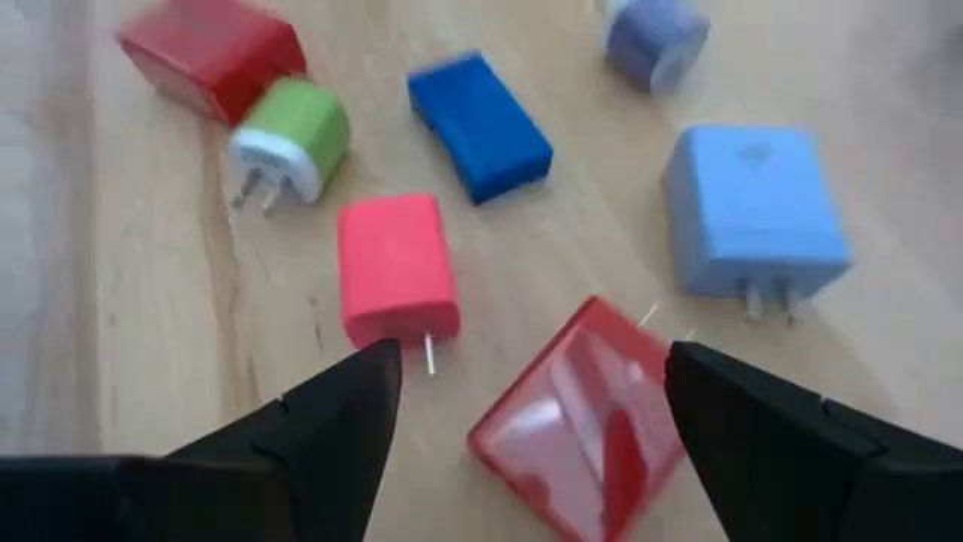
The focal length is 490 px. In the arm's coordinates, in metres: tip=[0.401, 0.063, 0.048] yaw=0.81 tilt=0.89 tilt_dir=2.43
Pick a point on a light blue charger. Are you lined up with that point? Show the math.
Light blue charger: pixel (748, 210)
Spot straight below the gripper: (528, 384)
Offset right in the picture ≈ 0.071 m
Offset up in the picture ≈ 0.055 m
Picture right, in the arm's axes = (cos(yaw), sin(yaw)) = (cos(0.81), sin(0.81)) = (0.689, 0.724)
Picture up, in the arm's axes = (-sin(yaw), cos(yaw)) = (-0.724, 0.689)
Move = offset right * picture right + offset up * picture up = 0.071 * (0.689, 0.724) + 0.055 * (-0.724, 0.689) = (0.009, 0.089) m
Goal = tip + move = (0.401, 0.063) + (0.009, 0.089) = (0.410, 0.152) m
Distance to move = sqrt(0.009^2 + 0.089^2) = 0.089 m
Lined up (within 0.02 m)? 0.089 >= 0.02, so no
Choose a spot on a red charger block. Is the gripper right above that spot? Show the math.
Red charger block: pixel (580, 419)
Spot straight below the gripper: (528, 384)
Offset right in the picture ≈ 0.012 m
Offset up in the picture ≈ -0.009 m
Picture right, in the arm's axes = (cos(yaw), sin(yaw)) = (cos(0.81), sin(0.81)) = (0.689, 0.724)
Picture up, in the arm's axes = (-sin(yaw), cos(yaw)) = (-0.724, 0.689)
Move = offset right * picture right + offset up * picture up = 0.012 * (0.689, 0.724) + (-0.009) * (-0.724, 0.689) = (0.015, 0.002) m
Goal = tip + move = (0.401, 0.063) + (0.015, 0.002) = (0.416, 0.065) m
Distance to move = sqrt(0.015^2 + 0.002^2) = 0.015 m
Lined up (within 0.02 m)? 0.015 < 0.02, so yes
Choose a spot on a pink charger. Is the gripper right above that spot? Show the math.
Pink charger: pixel (394, 271)
Spot straight below the gripper: (528, 384)
Offset right in the picture ≈ -0.037 m
Offset up in the picture ≈ 0.029 m
Picture right, in the arm's axes = (cos(yaw), sin(yaw)) = (cos(0.81), sin(0.81)) = (0.689, 0.724)
Picture up, in the arm's axes = (-sin(yaw), cos(yaw)) = (-0.724, 0.689)
Move = offset right * picture right + offset up * picture up = -0.037 * (0.689, 0.724) + 0.029 * (-0.724, 0.689) = (-0.046, -0.007) m
Goal = tip + move = (0.401, 0.063) + (-0.046, -0.007) = (0.355, 0.056) m
Distance to move = sqrt((-0.046)^2 + (-0.007)^2) = 0.047 m
Lined up (within 0.02 m)? 0.047 >= 0.02, so no
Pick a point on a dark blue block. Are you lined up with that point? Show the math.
Dark blue block: pixel (480, 124)
Spot straight below the gripper: (528, 384)
Offset right in the picture ≈ -0.014 m
Offset up in the picture ≈ 0.101 m
Picture right, in the arm's axes = (cos(yaw), sin(yaw)) = (cos(0.81), sin(0.81)) = (0.689, 0.724)
Picture up, in the arm's axes = (-sin(yaw), cos(yaw)) = (-0.724, 0.689)
Move = offset right * picture right + offset up * picture up = -0.014 * (0.689, 0.724) + 0.101 * (-0.724, 0.689) = (-0.083, 0.059) m
Goal = tip + move = (0.401, 0.063) + (-0.083, 0.059) = (0.318, 0.122) m
Distance to move = sqrt((-0.083)^2 + 0.059^2) = 0.102 m
Lined up (within 0.02 m)? 0.102 >= 0.02, so no
